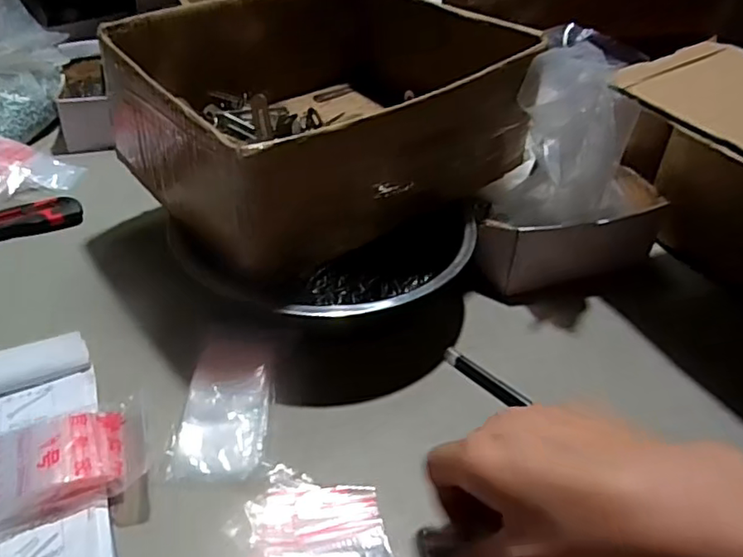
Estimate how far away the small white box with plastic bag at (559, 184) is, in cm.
51.9
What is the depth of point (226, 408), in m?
0.397
